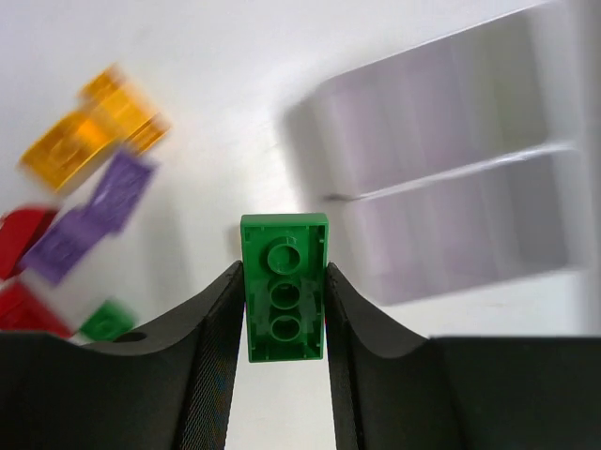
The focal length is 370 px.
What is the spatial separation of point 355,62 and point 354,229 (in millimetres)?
161

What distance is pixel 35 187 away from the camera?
28.6 cm

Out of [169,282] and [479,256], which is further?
[169,282]

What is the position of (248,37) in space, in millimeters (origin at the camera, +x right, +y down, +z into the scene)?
(-45, -167, 316)

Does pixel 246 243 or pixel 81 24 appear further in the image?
pixel 81 24

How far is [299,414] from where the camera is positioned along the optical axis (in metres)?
0.37

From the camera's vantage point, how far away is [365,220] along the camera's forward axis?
292 mm

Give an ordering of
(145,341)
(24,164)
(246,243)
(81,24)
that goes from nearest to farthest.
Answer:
(145,341), (246,243), (24,164), (81,24)

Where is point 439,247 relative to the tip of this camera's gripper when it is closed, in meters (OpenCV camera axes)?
(0.117, -0.003, 0.143)

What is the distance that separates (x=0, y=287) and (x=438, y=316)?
1.322 feet

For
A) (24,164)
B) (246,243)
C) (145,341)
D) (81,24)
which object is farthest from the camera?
(81,24)

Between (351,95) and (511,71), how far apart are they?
12.7 cm

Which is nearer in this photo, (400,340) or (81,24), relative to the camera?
(400,340)

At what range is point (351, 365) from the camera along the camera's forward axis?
0.234 feet

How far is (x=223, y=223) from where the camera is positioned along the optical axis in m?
0.33

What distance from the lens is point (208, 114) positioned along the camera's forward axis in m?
0.31

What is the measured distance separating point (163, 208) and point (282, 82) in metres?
0.15

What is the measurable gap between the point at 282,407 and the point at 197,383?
0.32m

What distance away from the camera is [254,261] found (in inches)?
5.44

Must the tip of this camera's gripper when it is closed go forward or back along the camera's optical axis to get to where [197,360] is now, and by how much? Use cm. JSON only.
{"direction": "back", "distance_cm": 7.2}

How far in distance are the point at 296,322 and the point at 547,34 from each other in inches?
10.30

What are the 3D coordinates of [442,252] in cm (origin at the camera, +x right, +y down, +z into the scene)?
(11.4, 1.8, 29.3)

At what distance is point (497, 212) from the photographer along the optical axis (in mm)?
282

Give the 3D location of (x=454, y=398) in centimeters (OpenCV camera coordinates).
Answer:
(1.4, 1.5, 3.3)

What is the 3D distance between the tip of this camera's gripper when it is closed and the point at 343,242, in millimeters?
200

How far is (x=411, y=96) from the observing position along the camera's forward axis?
272 mm

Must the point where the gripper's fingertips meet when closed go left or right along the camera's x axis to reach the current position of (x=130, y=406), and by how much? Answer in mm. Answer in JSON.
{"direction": "left", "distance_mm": 19}
